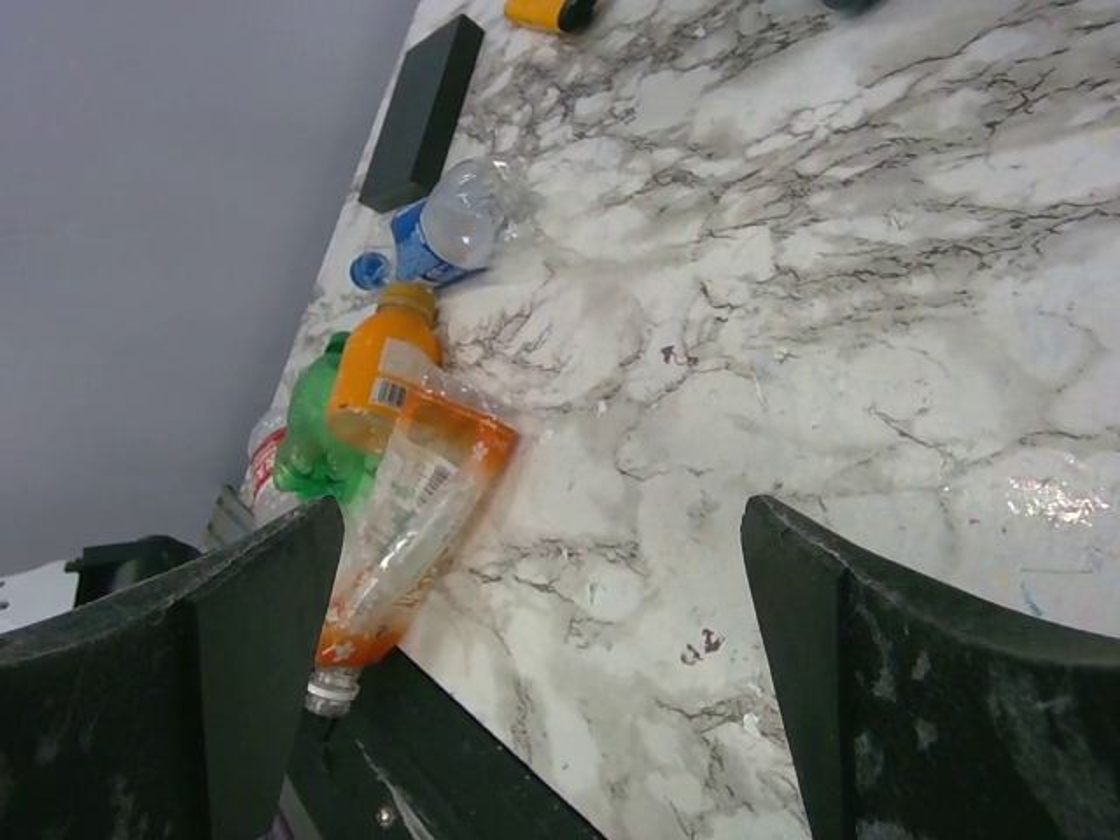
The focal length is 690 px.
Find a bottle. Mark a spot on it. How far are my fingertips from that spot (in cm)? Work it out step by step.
Where the fingertips would meet: pixel (538, 515), depth ≈ 14.9 cm
Bottle: pixel (391, 350), depth ≈ 44.9 cm
Forward = object depth - fingertip depth = 44.9 - 14.9 = 30.0 cm
Right of the fingertips ≈ -10.8 cm
Down from the fingertips ≈ -6.8 cm
Total distance = √(forward² + right² + down²) = √(30.0² + (-10.8)² + (-6.8)²) = 32.6 cm
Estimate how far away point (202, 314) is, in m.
0.698
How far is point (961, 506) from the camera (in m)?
0.222
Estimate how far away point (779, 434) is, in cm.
27.8
